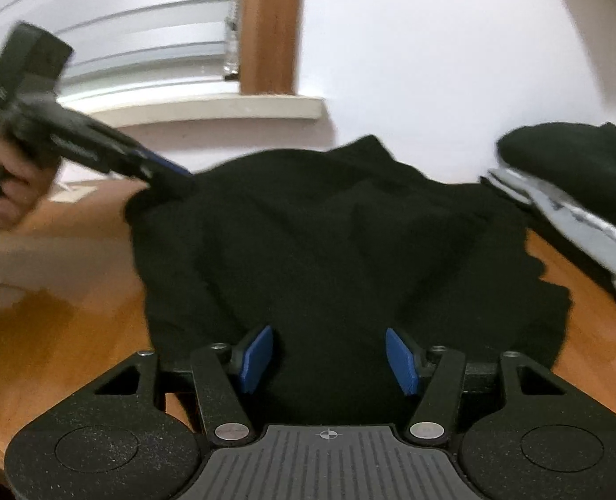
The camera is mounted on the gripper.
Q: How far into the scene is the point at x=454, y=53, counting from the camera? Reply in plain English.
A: Looks like 37.3 centimeters.
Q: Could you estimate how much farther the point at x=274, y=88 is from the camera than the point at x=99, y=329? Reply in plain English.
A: By about 20.8 centimeters.
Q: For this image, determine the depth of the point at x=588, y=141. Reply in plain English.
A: About 32.4 centimeters from the camera.
